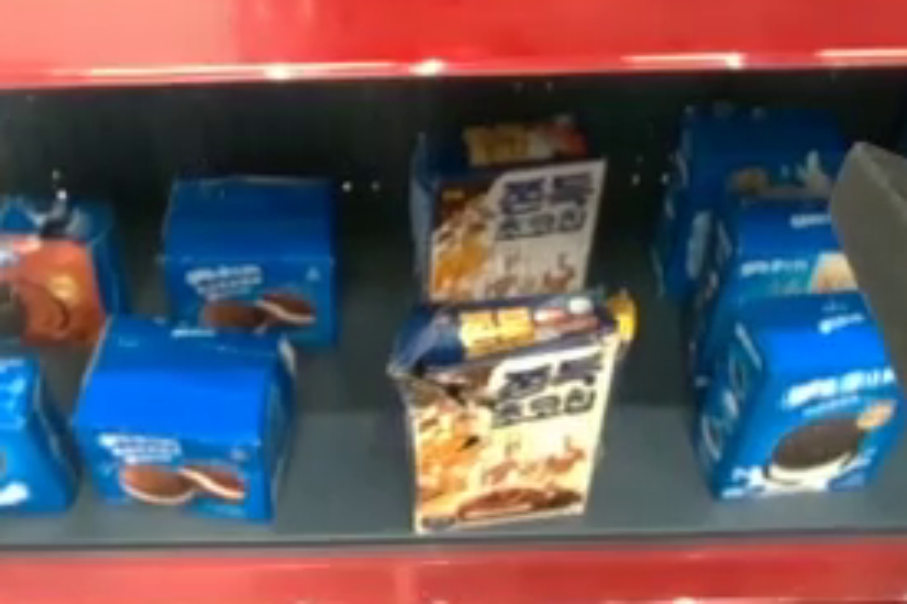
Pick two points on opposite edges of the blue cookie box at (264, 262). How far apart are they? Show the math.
True size ≈ 10.4 cm
Edge pixels: (163, 262), (334, 262)
Size in pixels = 334 - 163 = 171 px
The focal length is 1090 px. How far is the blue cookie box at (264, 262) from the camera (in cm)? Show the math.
Depth = focal length · true size / size in pixels = 1090 · 10.4 / 171 = 66.3 cm
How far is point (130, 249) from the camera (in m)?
0.747
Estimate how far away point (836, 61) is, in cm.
33.6
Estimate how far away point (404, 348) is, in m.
0.516
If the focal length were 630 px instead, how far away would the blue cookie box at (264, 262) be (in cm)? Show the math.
Depth = focal length · true size / size in pixels = 630 · 10.4 / 171 = 38.3 cm
